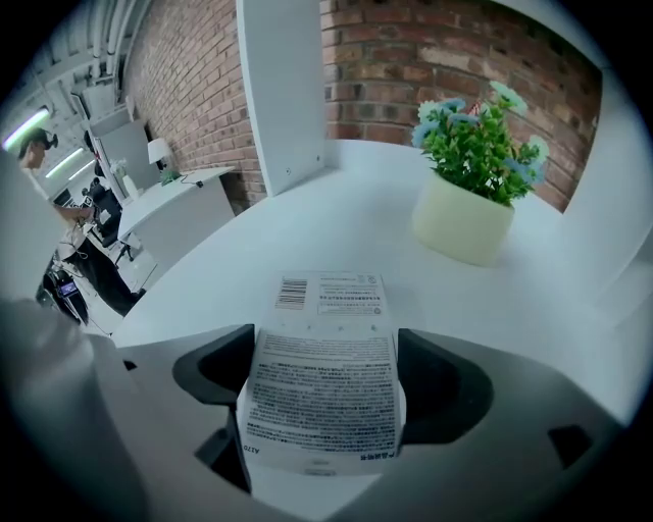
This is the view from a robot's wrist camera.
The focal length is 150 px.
**Question:** Seen from the camera, which is farther off, the spot at (288, 336) or the spot at (409, 170)?
**Answer:** spot at (409, 170)

**Question:** Seen from the camera, which is farther off, the spot at (245, 313) or the spot at (427, 228)?
**Answer:** spot at (427, 228)

**Question:** Seen from the camera, which is farther off, the spot at (271, 375) or the spot at (336, 158)?
**Answer:** spot at (336, 158)

**Question:** Please give distance of the spot at (409, 170) from the spot at (271, 375). Answer in inches.
**Answer:** 17.1

**Question:** what depth is the spot at (185, 268) at
Answer in inches.
**Answer:** 6.4

**Question:** In the actual world, the spot at (336, 158) is how far from the spot at (185, 268)? Answer in inches.
**Answer:** 16.6

